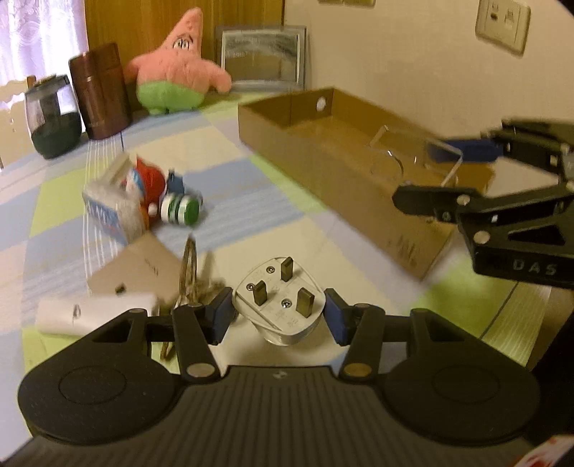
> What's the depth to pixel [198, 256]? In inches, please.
9.9 inches
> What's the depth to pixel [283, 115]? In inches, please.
17.0 inches
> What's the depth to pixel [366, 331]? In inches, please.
3.2 inches
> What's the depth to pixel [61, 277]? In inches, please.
8.5 inches
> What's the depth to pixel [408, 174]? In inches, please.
14.4 inches
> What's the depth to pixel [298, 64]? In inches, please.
21.8 inches
